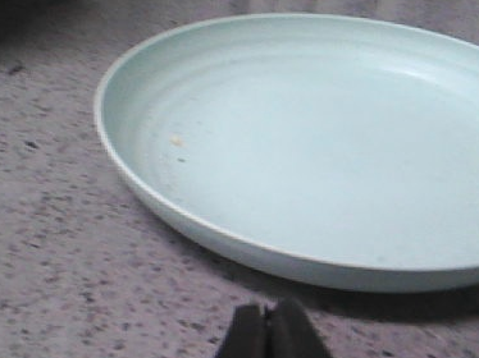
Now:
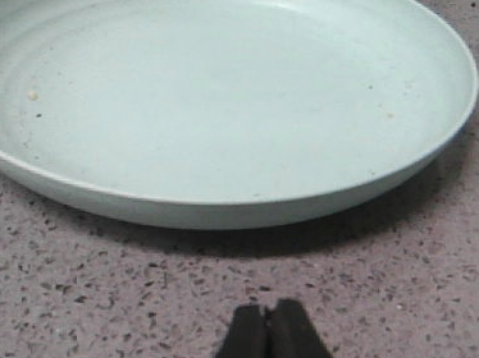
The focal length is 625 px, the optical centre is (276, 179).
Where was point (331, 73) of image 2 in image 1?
[456, 143]
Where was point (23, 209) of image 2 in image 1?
[165, 247]
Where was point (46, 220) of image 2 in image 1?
[185, 260]
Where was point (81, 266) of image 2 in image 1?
[214, 308]
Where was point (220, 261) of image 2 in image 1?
[344, 320]
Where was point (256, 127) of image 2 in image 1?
[381, 190]
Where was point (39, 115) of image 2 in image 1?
[181, 160]
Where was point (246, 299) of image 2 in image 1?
out of view
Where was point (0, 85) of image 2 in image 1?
[149, 129]
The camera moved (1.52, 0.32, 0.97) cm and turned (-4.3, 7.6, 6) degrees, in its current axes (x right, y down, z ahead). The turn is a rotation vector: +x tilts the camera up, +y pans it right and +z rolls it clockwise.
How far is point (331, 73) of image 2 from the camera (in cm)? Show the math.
Match in image 1: (456, 143)
Lens distortion: small
Without the rotation = (456, 143) rotated by (4.3, -7.6, -6) degrees = (363, 83)
Disparity in x = 363 − 331 = 32 px
Pixels from centre = 363 − 276 = 87 px
Depth = (focal length × move right − pixels from centre × move ahead) ÷ disparity = (625 × 1.52 − 87 × 0.97) ÷ 32 = (950 − 84.39) ÷ 32 = 865.61 ÷ 32 = 27.1 cm
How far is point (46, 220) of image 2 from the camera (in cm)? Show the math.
Match in image 1: (185, 260)
Lens distortion: small
Without the rotation = (185, 260) rotated by (4.3, -7.6, -6) degrees = (106, 228)
Disparity in x = 106 − 46 = 60 px
Pixels from centre = 106 − 276 = -170 px
Depth = (focal length × move right − pixels from centre × move ahead) ÷ disparity = (625 × 1.52 − (-170) × 0.97) ÷ 60 = (950 − (-164.9)) ÷ 60 = 1114.9 ÷ 60 = 18.6 cm
